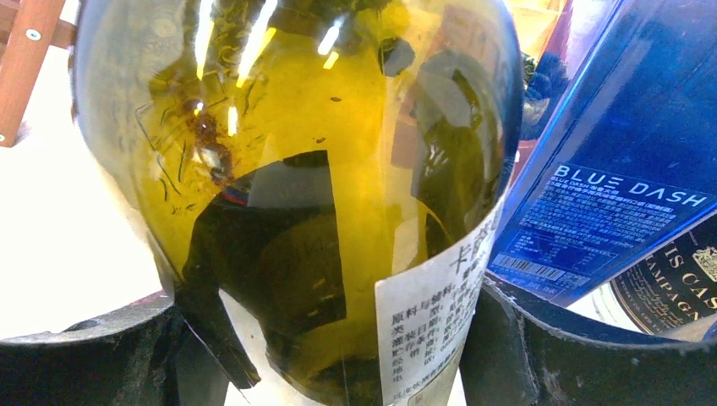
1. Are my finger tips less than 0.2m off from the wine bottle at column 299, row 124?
yep
